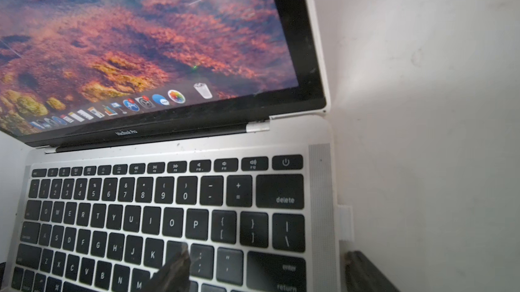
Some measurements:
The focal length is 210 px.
Does the laptop sit on the left-hand side of the gripper in this picture? Yes or no?
Answer: yes
Report the depth value at the laptop. Use a full sentence.
Answer: From the viewpoint of this photo, the laptop is 3.9 in away.
In the end effector frame, what up/down move lines me up with the laptop? Use a full sentence.
Answer: On the wrist cam picture, the laptop is away from where the fingers aim, vertically, by 2.9 in up.
